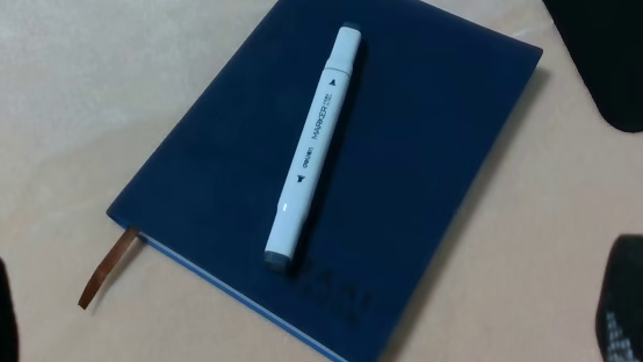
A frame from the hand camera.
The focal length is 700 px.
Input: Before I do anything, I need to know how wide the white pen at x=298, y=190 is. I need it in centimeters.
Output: 1.5 cm.
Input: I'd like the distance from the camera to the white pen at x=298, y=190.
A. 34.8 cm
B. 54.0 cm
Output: A.
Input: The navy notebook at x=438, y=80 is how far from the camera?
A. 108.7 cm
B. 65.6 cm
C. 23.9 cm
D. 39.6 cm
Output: D.
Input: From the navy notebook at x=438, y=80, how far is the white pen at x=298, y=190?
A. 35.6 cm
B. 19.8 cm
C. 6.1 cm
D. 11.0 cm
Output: D.
